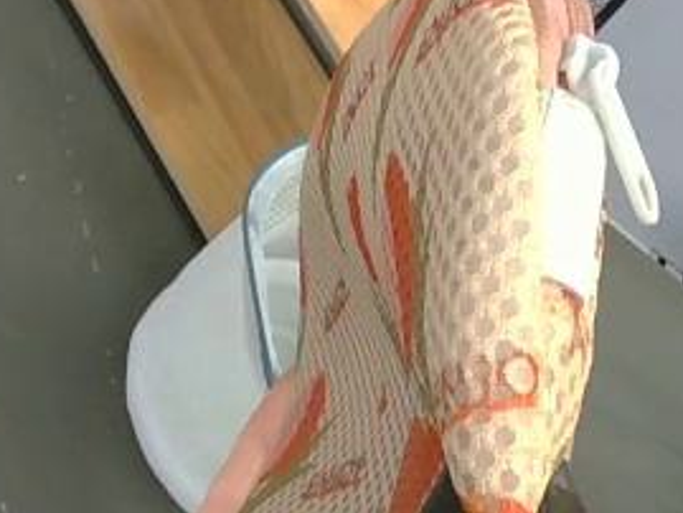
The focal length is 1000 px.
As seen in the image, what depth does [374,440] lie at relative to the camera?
0.147m

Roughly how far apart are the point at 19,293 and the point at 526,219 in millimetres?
457

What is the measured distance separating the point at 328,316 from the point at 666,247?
0.782 m

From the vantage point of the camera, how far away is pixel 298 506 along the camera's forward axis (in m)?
0.158

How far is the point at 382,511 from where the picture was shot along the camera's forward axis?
136 millimetres

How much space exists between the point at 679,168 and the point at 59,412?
566mm

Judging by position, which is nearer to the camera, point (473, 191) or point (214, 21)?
point (473, 191)

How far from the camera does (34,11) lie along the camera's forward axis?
644 millimetres

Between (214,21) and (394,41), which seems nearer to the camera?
(394,41)

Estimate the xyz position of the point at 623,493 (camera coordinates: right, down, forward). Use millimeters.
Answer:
(192, 162, 650)

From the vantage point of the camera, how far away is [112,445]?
19.99 inches

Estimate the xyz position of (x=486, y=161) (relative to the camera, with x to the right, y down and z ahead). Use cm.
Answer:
(1.7, -1.1, 11.7)

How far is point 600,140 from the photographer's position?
4.91 inches

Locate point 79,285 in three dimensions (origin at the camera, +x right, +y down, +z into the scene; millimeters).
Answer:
(-135, 17, 551)

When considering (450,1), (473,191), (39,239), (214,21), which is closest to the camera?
(473,191)

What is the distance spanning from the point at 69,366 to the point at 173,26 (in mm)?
253

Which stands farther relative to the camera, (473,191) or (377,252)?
(377,252)

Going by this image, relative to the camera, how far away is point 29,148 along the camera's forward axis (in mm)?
586

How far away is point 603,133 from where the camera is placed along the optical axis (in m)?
0.128

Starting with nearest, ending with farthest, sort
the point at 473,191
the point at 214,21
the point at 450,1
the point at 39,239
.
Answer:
1. the point at 473,191
2. the point at 450,1
3. the point at 39,239
4. the point at 214,21

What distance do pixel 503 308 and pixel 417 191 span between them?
2.4cm

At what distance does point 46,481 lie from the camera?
484 millimetres
